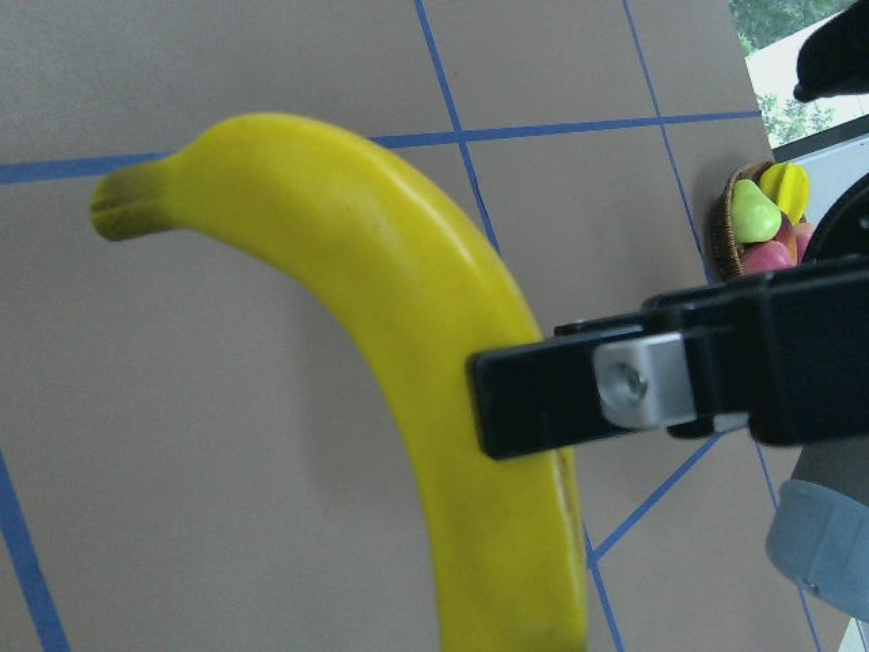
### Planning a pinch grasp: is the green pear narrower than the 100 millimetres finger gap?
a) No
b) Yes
b

